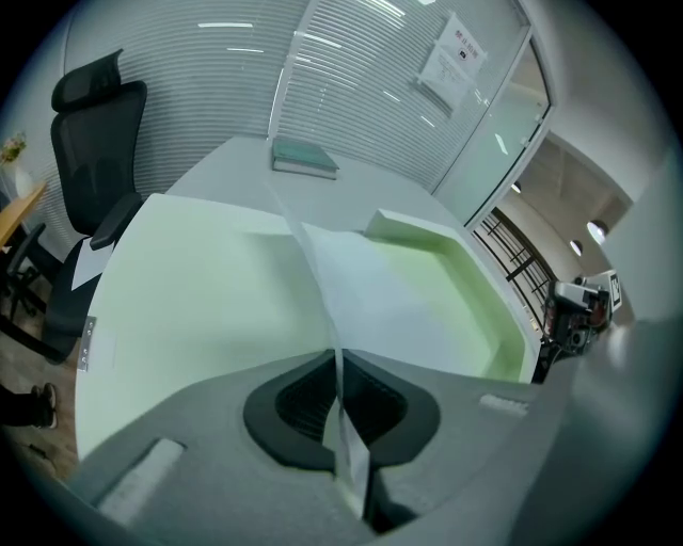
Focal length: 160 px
How far back from the lens is the paper @ (374, 299)? Reply in plain English.
Answer:
Its depth is about 18.9 cm.
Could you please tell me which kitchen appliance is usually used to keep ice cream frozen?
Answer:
A freezer
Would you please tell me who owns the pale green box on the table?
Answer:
I'm sorry, but I can't tell from the photo who owns the box.
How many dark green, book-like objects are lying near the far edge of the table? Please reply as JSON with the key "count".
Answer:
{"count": 1}
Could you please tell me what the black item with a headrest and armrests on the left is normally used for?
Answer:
It is an office chair, normally used for sitting on while working at a desk.
Camera-to-point (252, 335) range? Reply in plain English.
Answer:
I'd estimate 11.2 cm.
